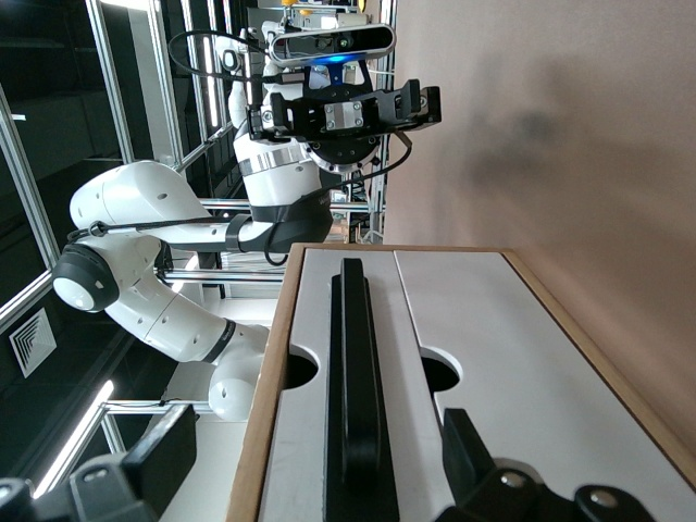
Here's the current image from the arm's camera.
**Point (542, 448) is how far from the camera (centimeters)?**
In camera coordinates, point (542, 448) has a depth of 19.7 centimeters.

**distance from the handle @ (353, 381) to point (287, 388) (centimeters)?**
The distance separating the handle @ (353, 381) and point (287, 388) is roughly 5.3 centimeters.

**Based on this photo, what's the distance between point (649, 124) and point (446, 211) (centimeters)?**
Taking depth into account, point (649, 124) and point (446, 211) are 40.7 centimeters apart.

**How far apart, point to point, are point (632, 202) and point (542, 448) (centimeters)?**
Point (632, 202) and point (542, 448) are 14.4 centimeters apart.

